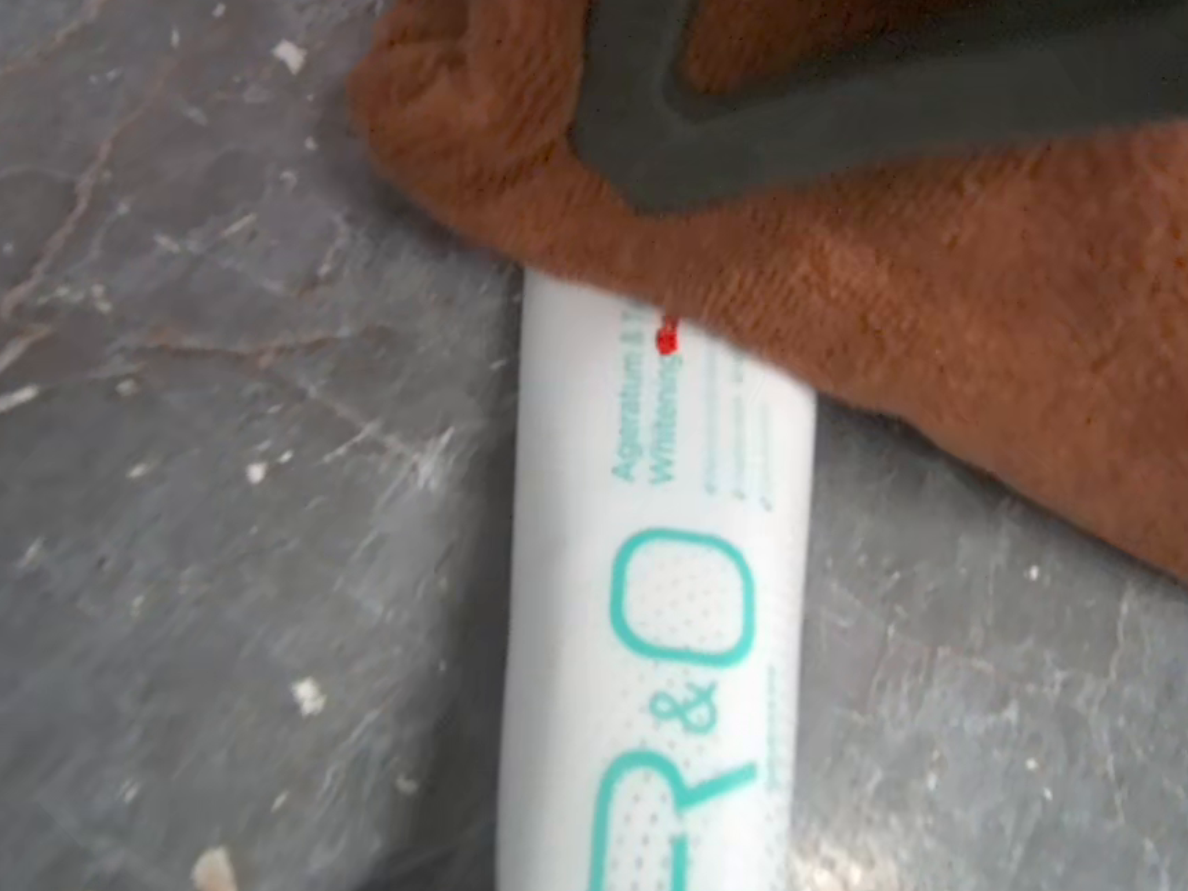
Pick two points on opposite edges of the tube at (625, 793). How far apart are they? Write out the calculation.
True size ≈ 2.8 cm
Endpoints: (499, 790), (789, 799)
Apparent size = √((789 - 499)² + (799 - 790)²) = 290 px
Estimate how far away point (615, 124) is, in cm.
9.9
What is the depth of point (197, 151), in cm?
12.1
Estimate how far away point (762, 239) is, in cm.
10.4
